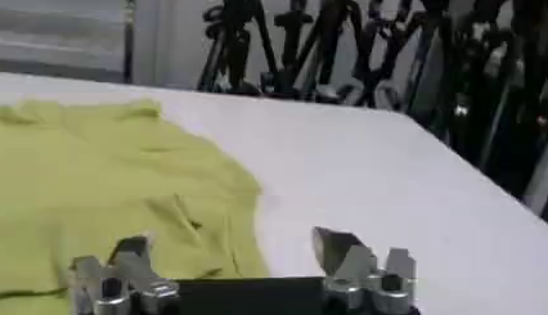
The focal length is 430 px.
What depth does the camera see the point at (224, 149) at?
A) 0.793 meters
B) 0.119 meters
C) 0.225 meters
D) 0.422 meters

D

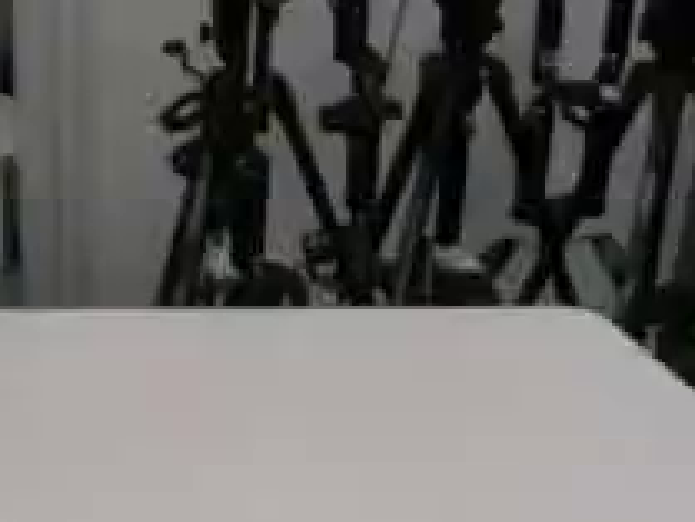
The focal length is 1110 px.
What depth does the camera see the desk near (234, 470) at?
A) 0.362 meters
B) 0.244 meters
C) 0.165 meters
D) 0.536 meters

D

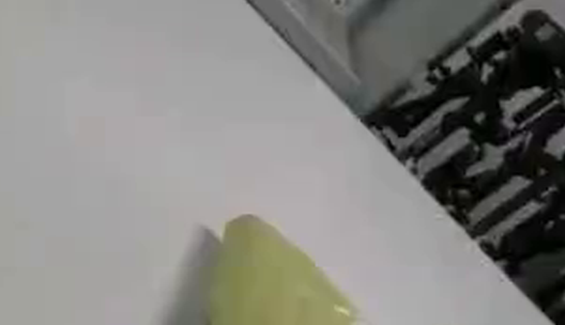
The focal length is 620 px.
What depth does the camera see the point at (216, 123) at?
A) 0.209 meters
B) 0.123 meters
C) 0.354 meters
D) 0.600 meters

C

